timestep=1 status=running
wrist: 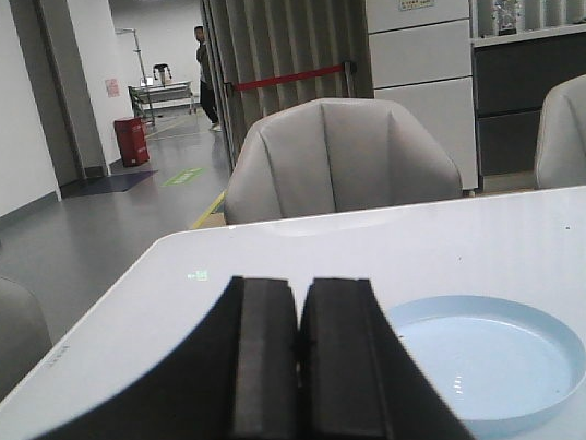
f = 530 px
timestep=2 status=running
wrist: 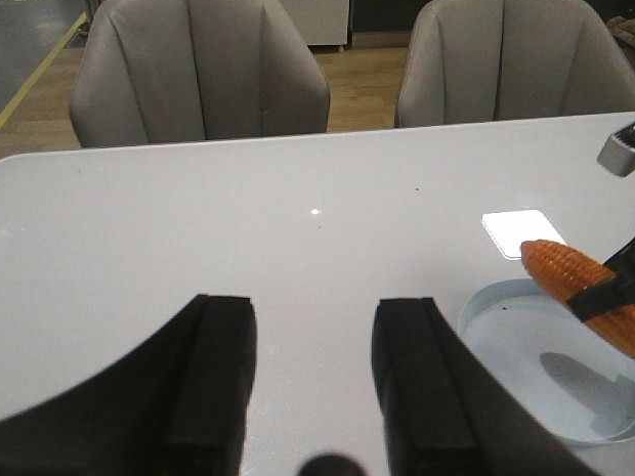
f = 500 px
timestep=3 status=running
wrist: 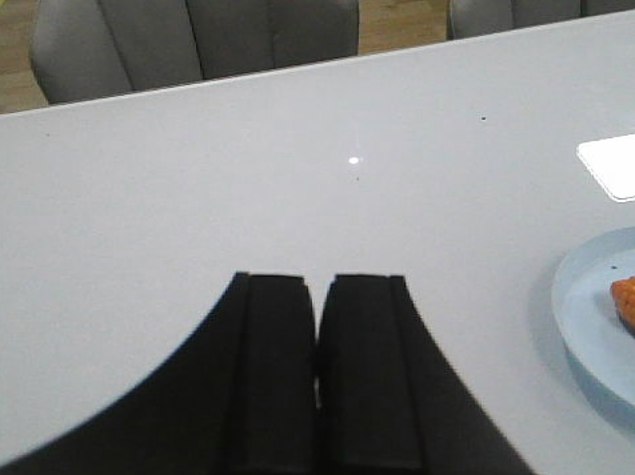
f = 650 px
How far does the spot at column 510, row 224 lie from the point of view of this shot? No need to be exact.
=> 576 mm
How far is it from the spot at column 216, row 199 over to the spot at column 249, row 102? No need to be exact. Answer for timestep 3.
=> 182 mm
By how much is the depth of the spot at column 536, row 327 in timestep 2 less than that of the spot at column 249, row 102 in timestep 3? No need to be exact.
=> 256 mm
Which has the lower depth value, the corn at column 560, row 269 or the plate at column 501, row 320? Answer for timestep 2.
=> the corn
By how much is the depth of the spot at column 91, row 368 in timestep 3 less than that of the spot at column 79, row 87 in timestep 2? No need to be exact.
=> 395 mm
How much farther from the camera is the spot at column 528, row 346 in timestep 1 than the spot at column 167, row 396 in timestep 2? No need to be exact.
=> 394 mm
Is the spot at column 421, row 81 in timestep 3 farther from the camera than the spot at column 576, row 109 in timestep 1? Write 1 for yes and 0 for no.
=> 0
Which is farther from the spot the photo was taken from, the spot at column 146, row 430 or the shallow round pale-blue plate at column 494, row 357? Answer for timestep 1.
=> the shallow round pale-blue plate at column 494, row 357
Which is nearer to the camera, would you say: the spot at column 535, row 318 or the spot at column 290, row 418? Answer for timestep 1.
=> the spot at column 290, row 418
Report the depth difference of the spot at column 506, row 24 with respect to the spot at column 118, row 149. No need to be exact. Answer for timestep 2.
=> 191 mm
